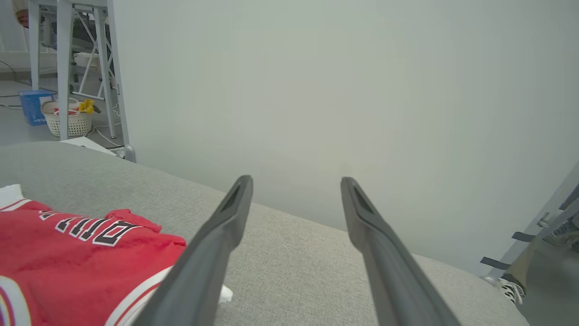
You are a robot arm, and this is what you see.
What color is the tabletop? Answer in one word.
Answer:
Gray
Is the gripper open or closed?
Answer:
The gripper is open.
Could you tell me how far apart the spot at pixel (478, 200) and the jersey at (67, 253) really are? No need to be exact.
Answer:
70 cm
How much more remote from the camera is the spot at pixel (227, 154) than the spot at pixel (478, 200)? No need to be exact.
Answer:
19 cm
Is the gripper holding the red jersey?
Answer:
No, there is nothing between the gripper's fingers.
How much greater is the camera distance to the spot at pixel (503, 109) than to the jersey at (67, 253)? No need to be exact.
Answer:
19 cm
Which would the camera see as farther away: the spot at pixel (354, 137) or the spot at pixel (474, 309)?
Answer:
The spot at pixel (354, 137)
